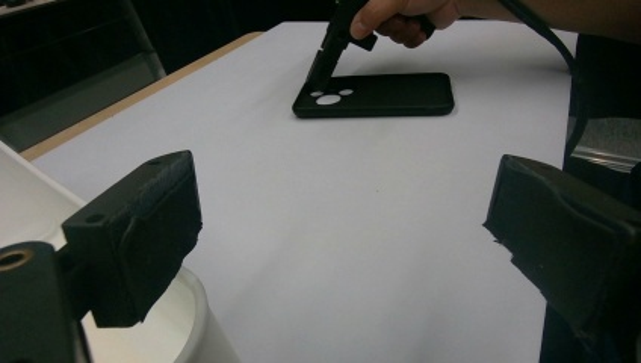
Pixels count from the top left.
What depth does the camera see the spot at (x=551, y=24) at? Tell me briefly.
Approximately 335 mm.
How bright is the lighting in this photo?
Fairly dim
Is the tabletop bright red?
No, the tabletop is white or pale grey.
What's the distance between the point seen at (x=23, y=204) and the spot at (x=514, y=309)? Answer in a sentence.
That's roughly 332 mm.
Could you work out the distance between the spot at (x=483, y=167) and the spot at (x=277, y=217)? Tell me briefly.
Around 167 mm, point to point.
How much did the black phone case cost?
I can't tell its price from the photo.
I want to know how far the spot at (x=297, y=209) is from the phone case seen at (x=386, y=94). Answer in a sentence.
I'd say 181 mm.
